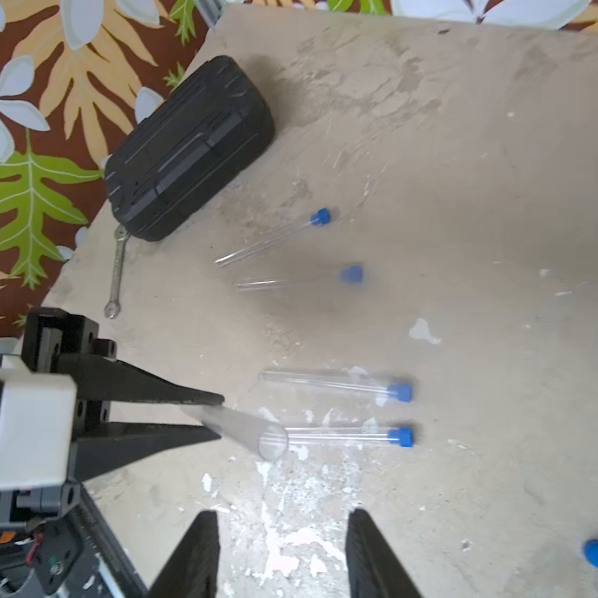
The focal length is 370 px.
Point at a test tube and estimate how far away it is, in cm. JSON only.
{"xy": [286, 233], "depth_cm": 44.9}
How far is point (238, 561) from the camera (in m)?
0.367
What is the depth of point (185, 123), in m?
0.484
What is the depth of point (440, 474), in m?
0.312
